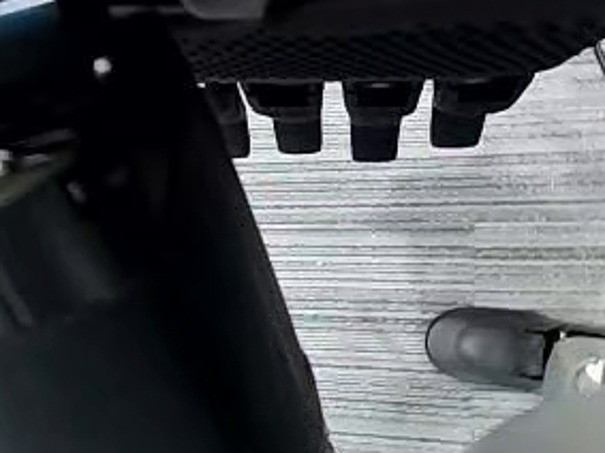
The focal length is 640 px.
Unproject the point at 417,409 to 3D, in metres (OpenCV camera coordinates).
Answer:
(0.111, 0.175, 0.600)

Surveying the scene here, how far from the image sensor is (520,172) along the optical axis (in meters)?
0.60

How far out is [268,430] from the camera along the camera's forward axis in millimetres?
63

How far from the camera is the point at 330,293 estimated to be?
2.106ft

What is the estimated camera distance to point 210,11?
6.3 cm

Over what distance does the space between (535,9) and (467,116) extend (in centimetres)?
7.3

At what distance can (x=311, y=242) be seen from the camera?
655 millimetres

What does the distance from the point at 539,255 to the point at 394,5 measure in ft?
1.86

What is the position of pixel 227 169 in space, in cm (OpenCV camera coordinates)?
(-0.7, -0.5, 6.4)

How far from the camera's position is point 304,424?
68mm

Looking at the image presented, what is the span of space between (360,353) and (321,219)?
0.14m

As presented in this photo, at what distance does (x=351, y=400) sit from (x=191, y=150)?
593 mm

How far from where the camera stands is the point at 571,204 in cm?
58.7

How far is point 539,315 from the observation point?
0.57 metres

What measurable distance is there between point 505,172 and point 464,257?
0.09 meters

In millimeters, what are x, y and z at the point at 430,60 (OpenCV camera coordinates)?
(15, -20, 78)

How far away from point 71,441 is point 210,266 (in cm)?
1.9

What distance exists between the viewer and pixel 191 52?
0.07 metres
